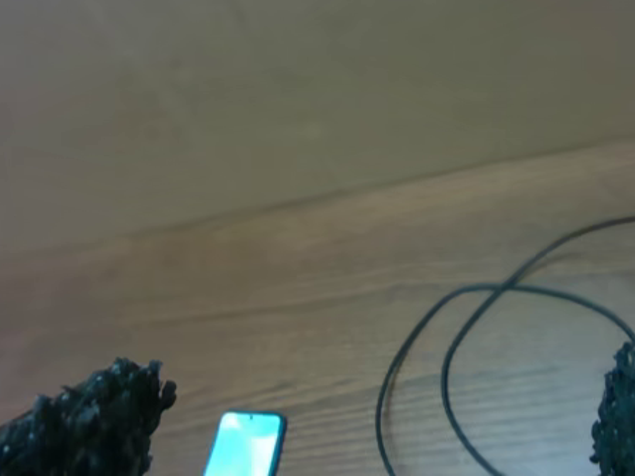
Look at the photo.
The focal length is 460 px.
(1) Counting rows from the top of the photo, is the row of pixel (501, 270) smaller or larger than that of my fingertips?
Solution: smaller
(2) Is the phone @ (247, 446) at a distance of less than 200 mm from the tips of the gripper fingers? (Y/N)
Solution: N
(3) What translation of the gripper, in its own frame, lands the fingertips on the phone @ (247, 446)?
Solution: 133 mm left; 314 mm down; 239 mm forward
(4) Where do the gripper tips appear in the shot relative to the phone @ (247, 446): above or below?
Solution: above
